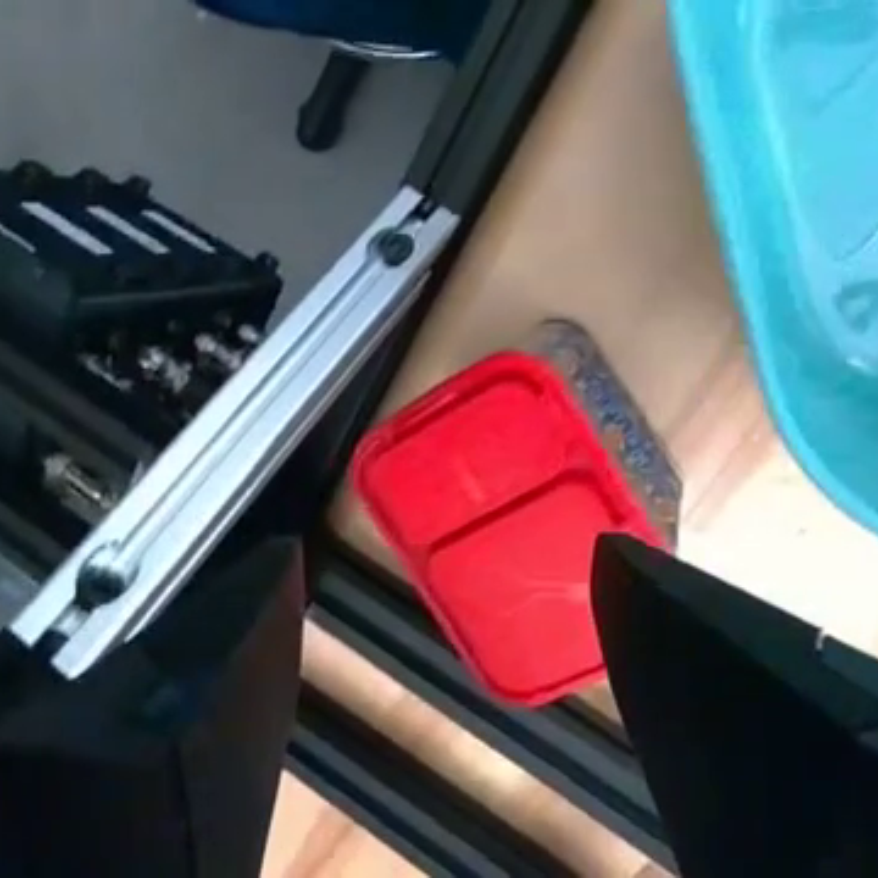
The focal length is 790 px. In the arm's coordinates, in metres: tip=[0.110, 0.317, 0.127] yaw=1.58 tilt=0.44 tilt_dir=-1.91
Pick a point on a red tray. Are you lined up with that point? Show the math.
Red tray: pixel (508, 523)
Going straight down, the gripper lands at: (531, 485)
Error right in the image ~ -0.004 m
Error up in the image ~ -0.008 m
Image right, in the arm's axes = (cos(yaw), sin(yaw)) = (cos(1.58), sin(1.58)) = (-0.009, 1.000)
Image up, in the arm's axes = (-sin(yaw), cos(yaw)) = (-1.000, -0.009)
Move = error right * image right + error up * image up = -0.004 * (-0.009, 1.000) + (-0.008) * (-1.000, -0.009) = (0.008, -0.004) m
Target = tip + move = (0.110, 0.317) + (0.008, -0.004) = (0.118, 0.313) m
Distance to move = sqrt(0.008**2 + (-0.004)**2) = 0.009 m
Lined up (within 0.02 m)? 0.009 < 0.02, so yes
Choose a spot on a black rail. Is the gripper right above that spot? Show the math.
Black rail: pixel (486, 110)
Going straight down, the gripper lands at: (531, 485)
Error right in the image ~ -0.033 m
Error up in the image ~ 0.083 m
Image right, in the arm's axes = (cos(yaw), sin(yaw)) = (cos(1.58), sin(1.58)) = (-0.009, 1.000)
Image up, in the arm's axes = (-sin(yaw), cos(yaw)) = (-1.000, -0.009)
Move = error right * image right + error up * image up = -0.033 * (-0.009, 1.000) + 0.083 * (-1.000, -0.009) = (-0.083, -0.034) m
Target = tip + move = (0.110, 0.317) + (-0.083, -0.034) = (0.027, 0.283) m
Distance to move = sqrt((-0.083)**2 + (-0.034)**2) = 0.090 m
Lined up (within 0.02 m)? 0.090 >= 0.02, so no
